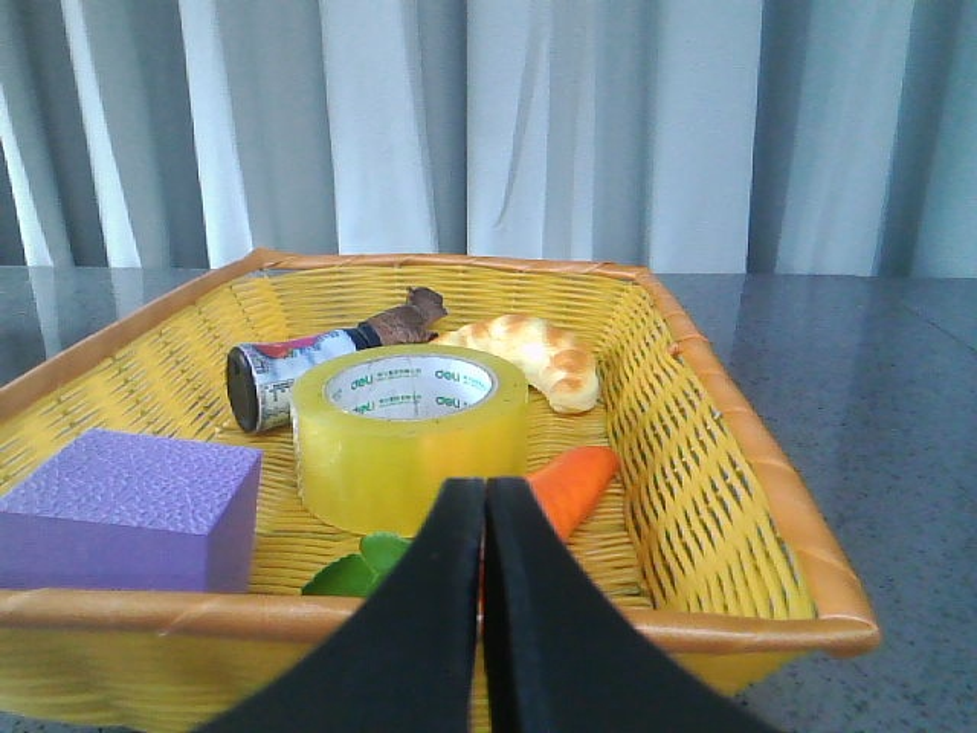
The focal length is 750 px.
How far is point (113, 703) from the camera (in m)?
0.21
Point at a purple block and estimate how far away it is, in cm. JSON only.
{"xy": [147, 512], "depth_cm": 21.9}
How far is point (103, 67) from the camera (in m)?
0.72
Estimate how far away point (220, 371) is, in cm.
43.6
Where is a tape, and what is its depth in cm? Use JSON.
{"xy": [364, 397], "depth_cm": 38.4}
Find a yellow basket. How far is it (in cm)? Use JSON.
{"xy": [710, 545], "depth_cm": 25.1}
